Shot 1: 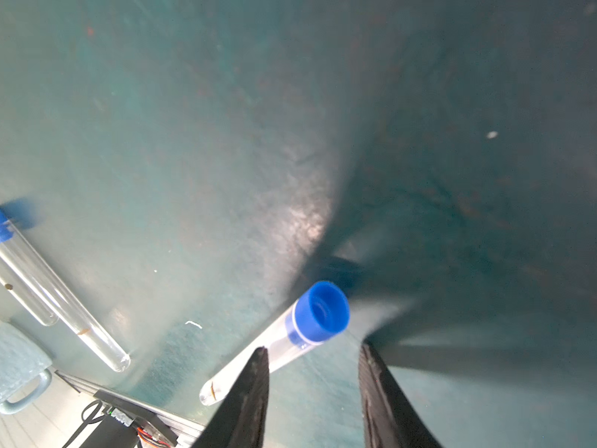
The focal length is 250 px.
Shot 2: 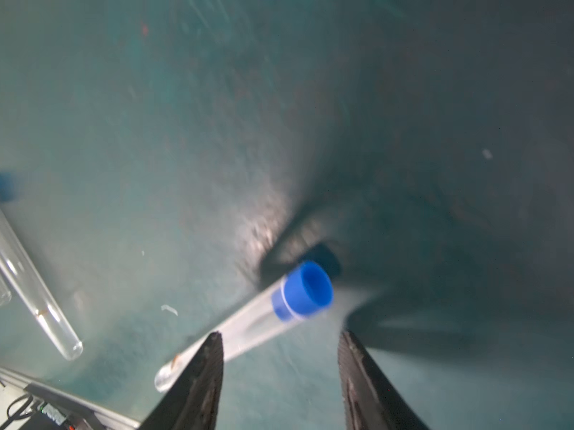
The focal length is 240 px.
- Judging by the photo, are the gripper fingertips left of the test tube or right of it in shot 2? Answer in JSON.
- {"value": "right"}
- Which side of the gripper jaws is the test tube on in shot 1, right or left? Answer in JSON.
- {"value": "left"}
